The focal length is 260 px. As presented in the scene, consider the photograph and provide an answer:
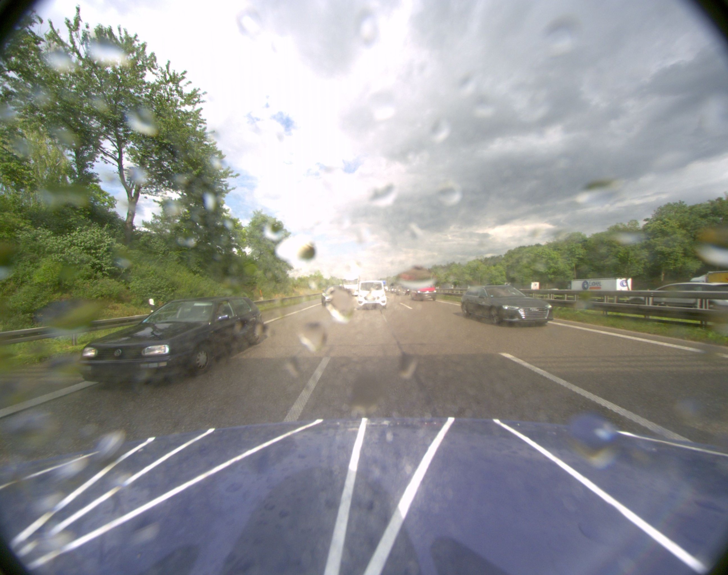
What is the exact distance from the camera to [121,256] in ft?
43.7

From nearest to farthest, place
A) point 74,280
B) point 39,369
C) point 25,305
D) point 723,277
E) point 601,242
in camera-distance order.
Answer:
point 39,369, point 25,305, point 74,280, point 723,277, point 601,242

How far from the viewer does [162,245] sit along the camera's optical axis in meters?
18.8

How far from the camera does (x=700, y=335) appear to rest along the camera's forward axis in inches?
245

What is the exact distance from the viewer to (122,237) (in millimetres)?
16487

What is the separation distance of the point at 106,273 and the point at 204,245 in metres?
11.1

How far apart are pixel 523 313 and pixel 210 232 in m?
25.3

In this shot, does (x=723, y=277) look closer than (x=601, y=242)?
Yes

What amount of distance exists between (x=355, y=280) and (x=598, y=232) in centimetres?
8309

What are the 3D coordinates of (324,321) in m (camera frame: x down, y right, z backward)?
(1.55, -2.05, -12.78)

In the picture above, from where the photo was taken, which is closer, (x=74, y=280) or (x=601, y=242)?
(x=74, y=280)

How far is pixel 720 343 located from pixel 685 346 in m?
0.55

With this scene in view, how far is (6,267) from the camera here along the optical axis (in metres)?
9.43

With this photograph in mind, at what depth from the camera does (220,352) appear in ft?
17.5

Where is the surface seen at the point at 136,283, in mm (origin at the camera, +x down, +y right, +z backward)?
(-347, -11984, -13403)

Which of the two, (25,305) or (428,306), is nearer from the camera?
(25,305)

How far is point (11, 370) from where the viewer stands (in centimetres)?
566

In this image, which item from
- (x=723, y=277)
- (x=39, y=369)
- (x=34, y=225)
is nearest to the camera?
(x=39, y=369)

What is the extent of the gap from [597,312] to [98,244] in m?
21.7

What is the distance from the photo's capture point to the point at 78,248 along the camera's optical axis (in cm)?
1211

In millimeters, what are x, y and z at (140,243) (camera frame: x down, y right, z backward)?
(-3154, -15261, -17345)

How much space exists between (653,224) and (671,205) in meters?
22.6

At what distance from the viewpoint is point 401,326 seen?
10444mm
